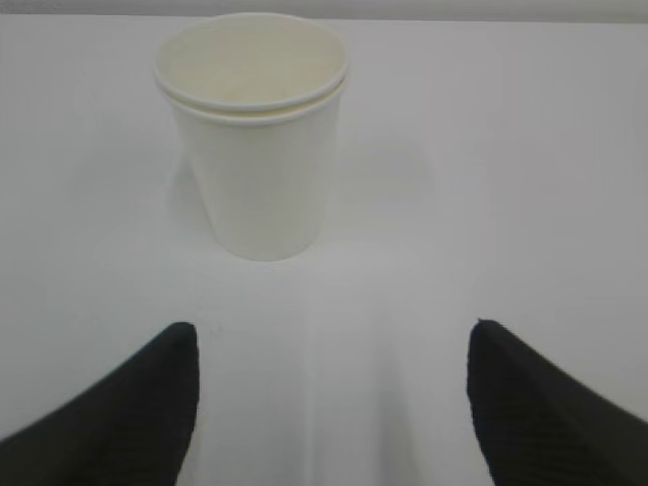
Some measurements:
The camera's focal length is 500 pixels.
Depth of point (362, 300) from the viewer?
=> I'd estimate 21.0 centimeters.
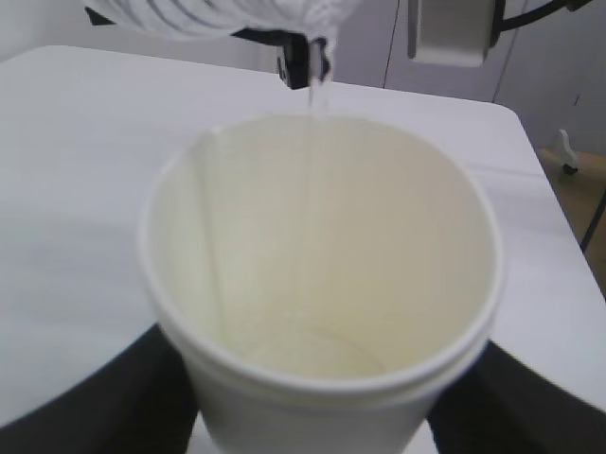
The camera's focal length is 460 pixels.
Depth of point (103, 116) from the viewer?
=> I'd estimate 42.6 centimeters.
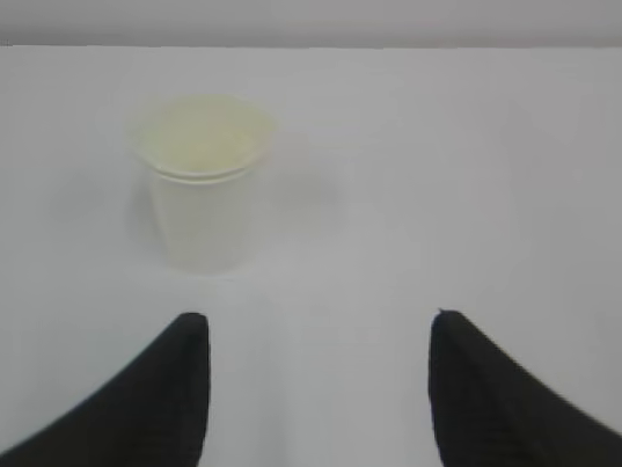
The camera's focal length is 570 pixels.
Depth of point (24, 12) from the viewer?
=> I'd estimate 49.5 centimeters.
